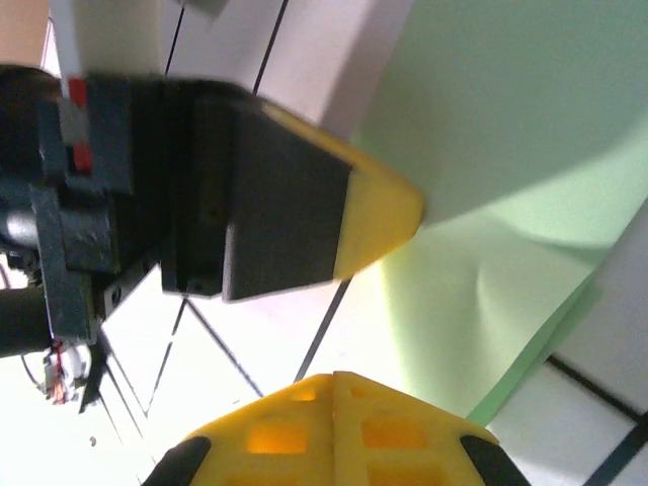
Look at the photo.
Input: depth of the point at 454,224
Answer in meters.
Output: 0.135m
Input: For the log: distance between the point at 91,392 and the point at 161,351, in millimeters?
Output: 125mm
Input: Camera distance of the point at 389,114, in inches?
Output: 6.0in
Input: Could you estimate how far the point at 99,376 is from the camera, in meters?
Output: 0.333m
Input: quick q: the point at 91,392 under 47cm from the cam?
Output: yes
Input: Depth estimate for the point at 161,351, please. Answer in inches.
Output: 10.5in
